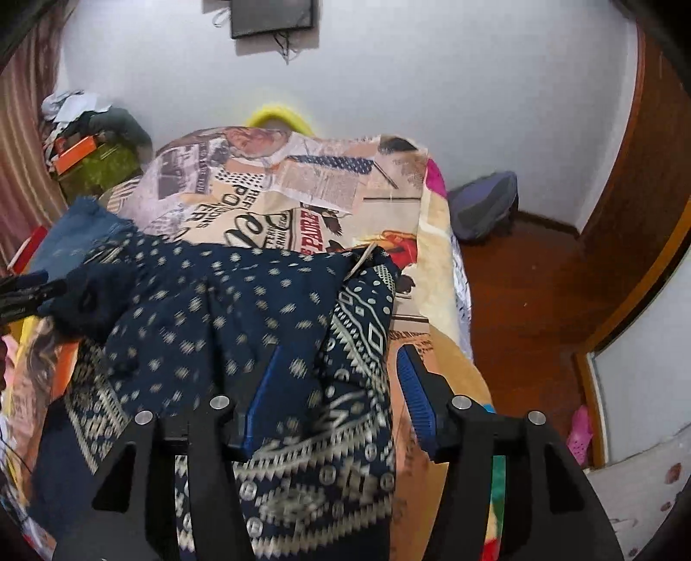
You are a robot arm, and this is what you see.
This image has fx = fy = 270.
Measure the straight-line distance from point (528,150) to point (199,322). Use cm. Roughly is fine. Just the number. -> 171
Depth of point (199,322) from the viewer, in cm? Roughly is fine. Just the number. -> 21
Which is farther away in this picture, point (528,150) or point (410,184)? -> point (528,150)
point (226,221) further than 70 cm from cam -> no
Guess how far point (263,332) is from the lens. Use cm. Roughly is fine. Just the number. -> 21
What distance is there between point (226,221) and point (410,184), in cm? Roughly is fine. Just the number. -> 42
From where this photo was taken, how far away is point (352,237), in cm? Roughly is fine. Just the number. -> 49
